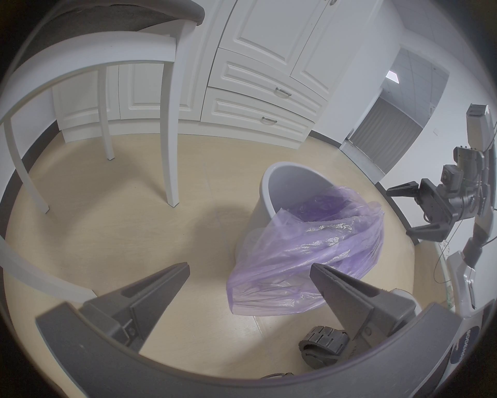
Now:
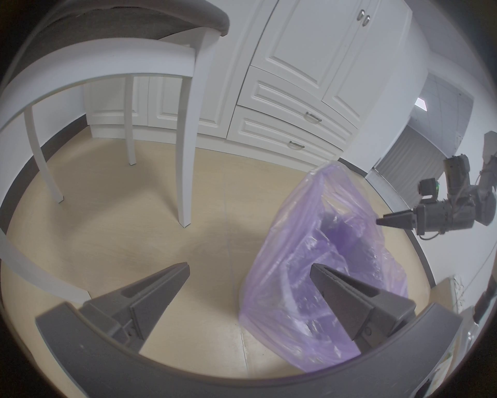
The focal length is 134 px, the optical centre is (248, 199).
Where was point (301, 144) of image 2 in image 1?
[274, 119]
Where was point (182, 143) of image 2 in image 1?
[166, 122]
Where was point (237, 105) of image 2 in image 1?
[208, 86]
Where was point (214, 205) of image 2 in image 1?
[198, 183]
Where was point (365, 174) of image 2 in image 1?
[339, 145]
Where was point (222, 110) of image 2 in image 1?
[194, 93]
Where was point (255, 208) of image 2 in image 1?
[236, 181]
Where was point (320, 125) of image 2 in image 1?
[290, 100]
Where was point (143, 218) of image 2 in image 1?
[132, 206]
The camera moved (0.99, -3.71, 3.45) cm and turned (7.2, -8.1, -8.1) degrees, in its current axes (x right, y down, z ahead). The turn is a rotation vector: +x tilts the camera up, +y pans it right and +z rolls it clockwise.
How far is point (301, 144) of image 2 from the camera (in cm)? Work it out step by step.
Same point in image 1: (274, 119)
Lens distortion: too large to triangulate
Depth by eye ~ 72.9 cm
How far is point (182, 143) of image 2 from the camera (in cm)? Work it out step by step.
Same point in image 1: (166, 122)
Lens distortion: too large to triangulate
Depth by eye ~ 19.3 cm
